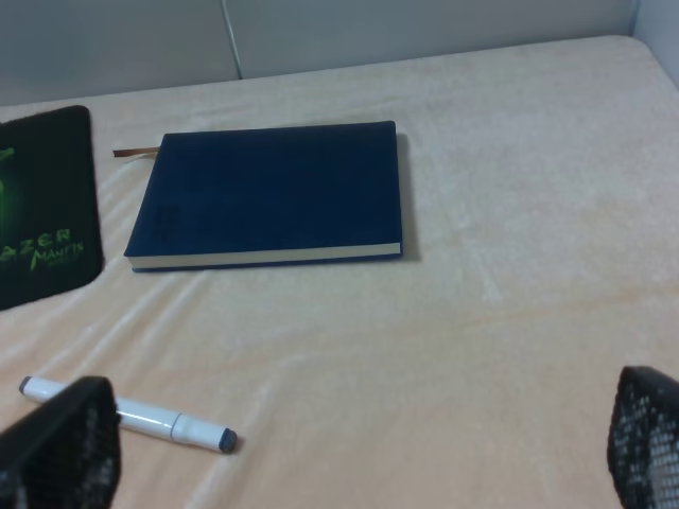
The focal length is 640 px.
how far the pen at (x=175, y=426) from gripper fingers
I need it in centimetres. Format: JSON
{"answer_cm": 29.7}
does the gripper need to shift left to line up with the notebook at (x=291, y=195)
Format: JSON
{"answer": true}
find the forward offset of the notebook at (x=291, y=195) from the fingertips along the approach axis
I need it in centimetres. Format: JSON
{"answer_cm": 40.1}
